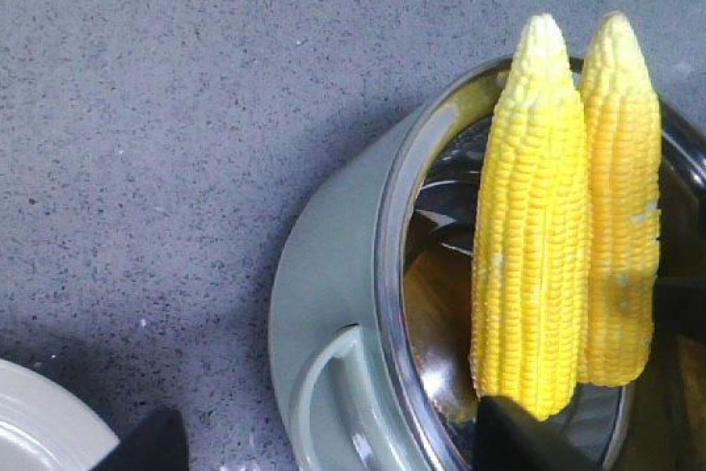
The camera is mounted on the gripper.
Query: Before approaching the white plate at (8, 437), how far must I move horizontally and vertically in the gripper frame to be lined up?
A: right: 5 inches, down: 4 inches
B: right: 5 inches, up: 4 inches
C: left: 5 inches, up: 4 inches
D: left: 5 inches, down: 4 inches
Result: D
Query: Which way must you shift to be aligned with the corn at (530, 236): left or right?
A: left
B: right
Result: B
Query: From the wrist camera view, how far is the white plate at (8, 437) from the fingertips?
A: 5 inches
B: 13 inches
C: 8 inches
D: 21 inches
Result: C
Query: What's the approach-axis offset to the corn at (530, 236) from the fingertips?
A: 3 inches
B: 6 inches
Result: B
